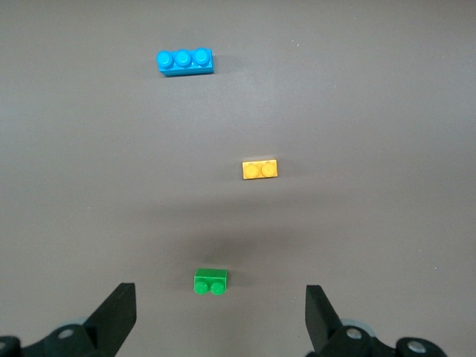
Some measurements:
How far ahead of the fingertips, in the direction they point, is the green brick at (209, 279)? Give it in cm. 38.3 centimeters along the approach axis.
Is the blue brick at (184, 62) within a radius of 54 centimeters around the gripper fingertips? Reply YES or NO. YES
Give me the fingertip distance to the yellow block at (265, 169). Give it in cm. It measures 37.7 centimeters.
How much lateral travel brings the tool tip in line with the green brick at (209, 279)? Give it in cm. Probably 5.1 centimeters to the left.
